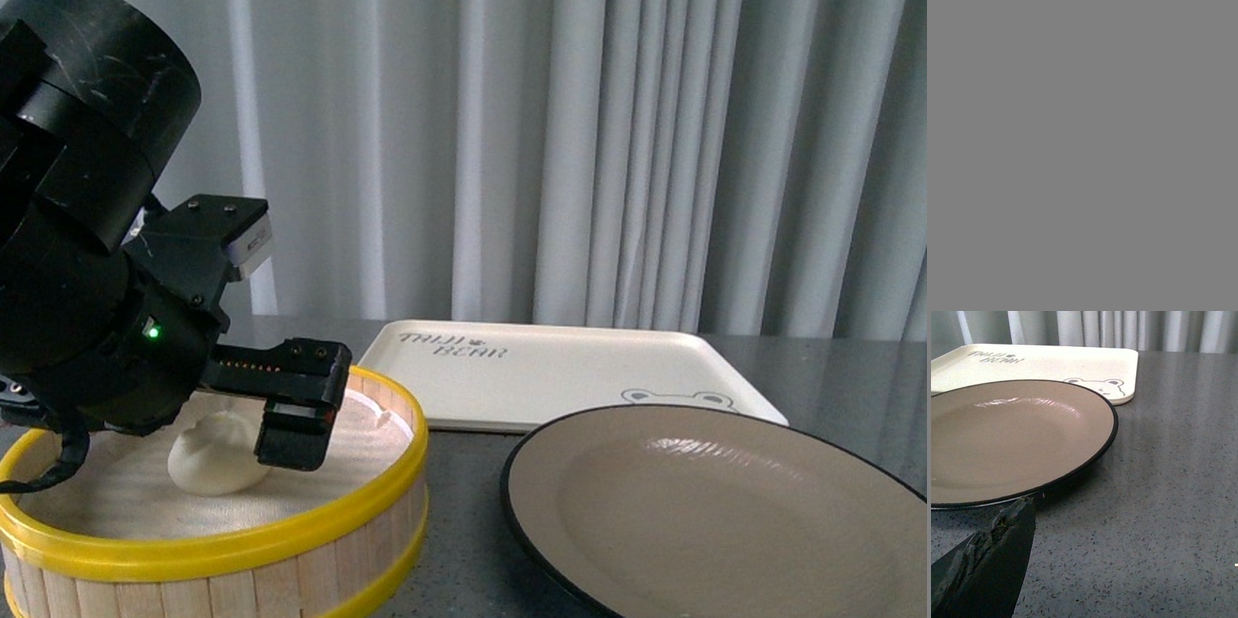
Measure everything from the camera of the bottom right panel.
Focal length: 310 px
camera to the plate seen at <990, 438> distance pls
about 327 mm

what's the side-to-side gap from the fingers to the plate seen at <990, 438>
left by 156 mm

